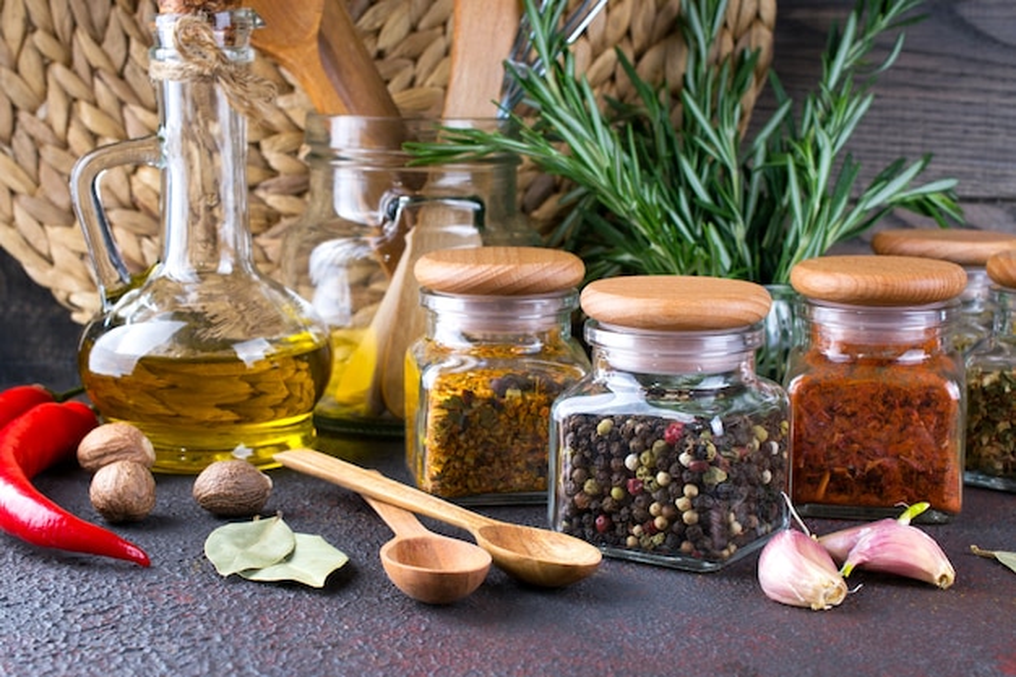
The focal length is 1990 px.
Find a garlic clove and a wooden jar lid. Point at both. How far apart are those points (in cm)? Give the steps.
Garlic clove: at (901, 554), depth ≈ 64.4 cm
Wooden jar lid: at (675, 302), depth ≈ 63.9 cm
Offset in the image plane ≈ 11.0 cm
Depth offset = 64.4 - 63.9 = 0.5 cm
Total distance = √(offset in the image plane² + depth offset²) = √(11.0² + 0.5²) = 11.0 cm
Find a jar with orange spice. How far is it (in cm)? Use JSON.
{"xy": [878, 388], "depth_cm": 68.8}
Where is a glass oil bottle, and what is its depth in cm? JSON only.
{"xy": [202, 281], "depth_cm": 76.5}
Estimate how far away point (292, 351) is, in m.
0.76
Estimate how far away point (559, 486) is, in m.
0.67
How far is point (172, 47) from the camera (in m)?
0.74
